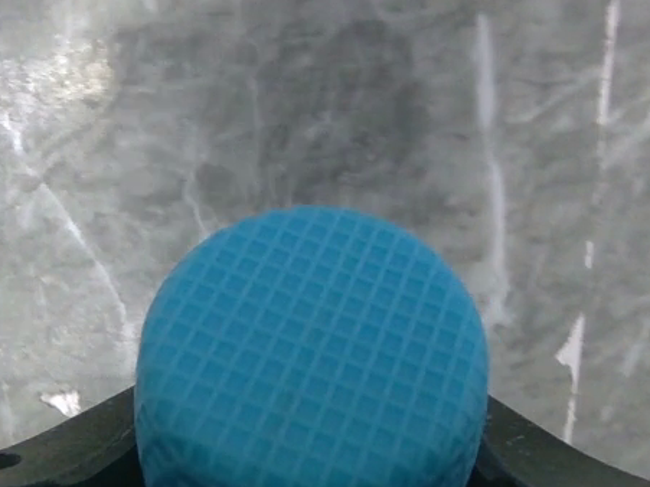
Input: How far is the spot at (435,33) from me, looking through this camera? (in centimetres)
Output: Looking through the camera, the spot at (435,33) is about 17.6 centimetres away.
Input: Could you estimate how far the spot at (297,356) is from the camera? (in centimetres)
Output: The distance from the camera to the spot at (297,356) is 7.6 centimetres.
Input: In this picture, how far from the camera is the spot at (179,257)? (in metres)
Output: From the lens, the spot at (179,257) is about 0.186 metres away.
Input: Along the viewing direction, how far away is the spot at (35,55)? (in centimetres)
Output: The range from the camera to the spot at (35,55) is 16.0 centimetres.
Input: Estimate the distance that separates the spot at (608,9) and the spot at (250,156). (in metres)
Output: The vector from the spot at (608,9) to the spot at (250,156) has a length of 0.113 metres.
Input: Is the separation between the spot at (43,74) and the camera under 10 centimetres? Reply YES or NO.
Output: NO
